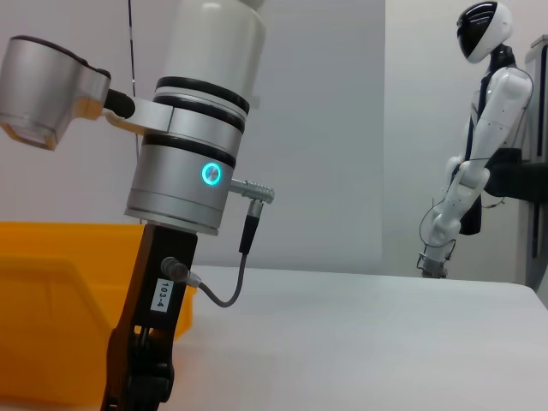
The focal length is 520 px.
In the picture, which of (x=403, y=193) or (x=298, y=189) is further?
(x=403, y=193)

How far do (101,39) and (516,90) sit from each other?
135.3cm

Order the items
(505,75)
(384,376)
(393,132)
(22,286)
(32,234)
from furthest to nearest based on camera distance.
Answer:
1. (393,132)
2. (505,75)
3. (32,234)
4. (384,376)
5. (22,286)

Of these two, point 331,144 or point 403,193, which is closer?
point 331,144

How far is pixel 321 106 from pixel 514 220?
6.599 ft

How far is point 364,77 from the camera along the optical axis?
2.512 feet

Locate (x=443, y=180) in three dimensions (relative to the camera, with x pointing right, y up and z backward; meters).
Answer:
(0.821, 0.130, -2.466)

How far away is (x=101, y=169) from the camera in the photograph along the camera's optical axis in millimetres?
875

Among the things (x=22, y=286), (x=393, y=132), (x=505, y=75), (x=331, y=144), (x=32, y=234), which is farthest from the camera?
(x=393, y=132)

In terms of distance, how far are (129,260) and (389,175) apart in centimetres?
217.9

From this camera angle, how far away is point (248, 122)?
81.2 cm

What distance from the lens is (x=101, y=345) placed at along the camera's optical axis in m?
0.373

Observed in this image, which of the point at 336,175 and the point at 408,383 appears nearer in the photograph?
the point at 408,383

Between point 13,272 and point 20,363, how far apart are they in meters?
0.073

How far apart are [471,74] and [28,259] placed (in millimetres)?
2364

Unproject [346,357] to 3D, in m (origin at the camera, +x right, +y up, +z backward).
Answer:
(0.072, -0.139, -0.485)

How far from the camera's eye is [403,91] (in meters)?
2.472

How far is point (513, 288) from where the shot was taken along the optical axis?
0.685 metres

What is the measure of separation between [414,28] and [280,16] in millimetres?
1848

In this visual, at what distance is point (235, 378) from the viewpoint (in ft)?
1.468

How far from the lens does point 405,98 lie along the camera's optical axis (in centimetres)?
247.2

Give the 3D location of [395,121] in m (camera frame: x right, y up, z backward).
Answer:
(0.606, 0.415, -2.503)

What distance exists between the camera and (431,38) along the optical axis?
7.896 ft
